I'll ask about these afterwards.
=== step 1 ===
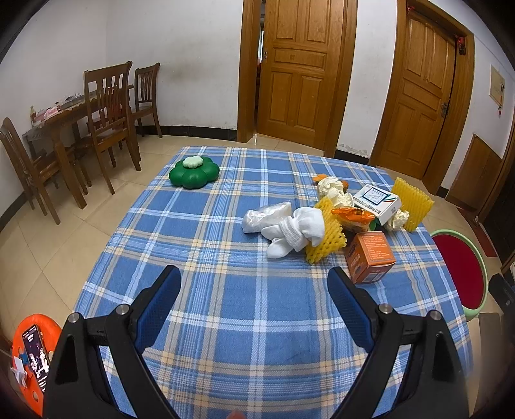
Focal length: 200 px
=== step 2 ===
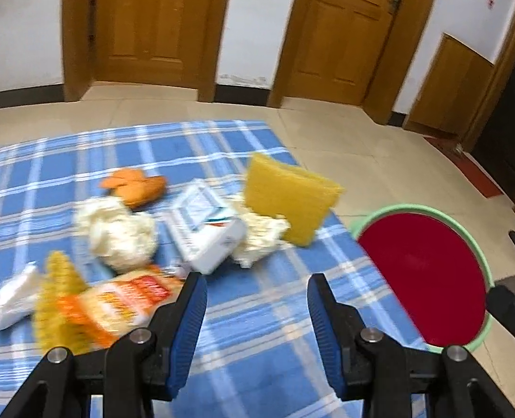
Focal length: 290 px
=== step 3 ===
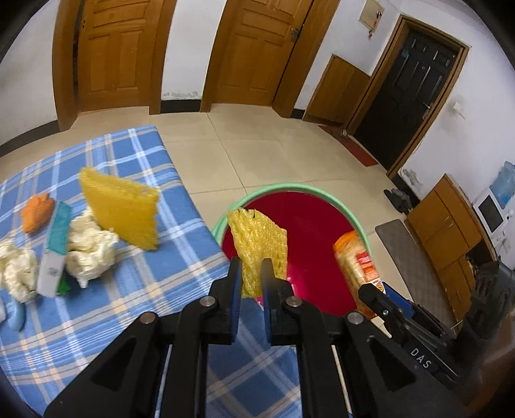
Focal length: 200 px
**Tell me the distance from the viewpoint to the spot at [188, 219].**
8.1 inches

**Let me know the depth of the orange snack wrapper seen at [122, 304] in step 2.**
6.2 inches

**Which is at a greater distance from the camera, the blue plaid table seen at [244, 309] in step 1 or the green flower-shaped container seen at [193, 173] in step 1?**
The green flower-shaped container

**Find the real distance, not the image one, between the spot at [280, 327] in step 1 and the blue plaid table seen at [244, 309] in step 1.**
1.6 inches

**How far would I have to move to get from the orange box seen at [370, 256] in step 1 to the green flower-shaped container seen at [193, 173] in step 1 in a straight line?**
11.8 inches

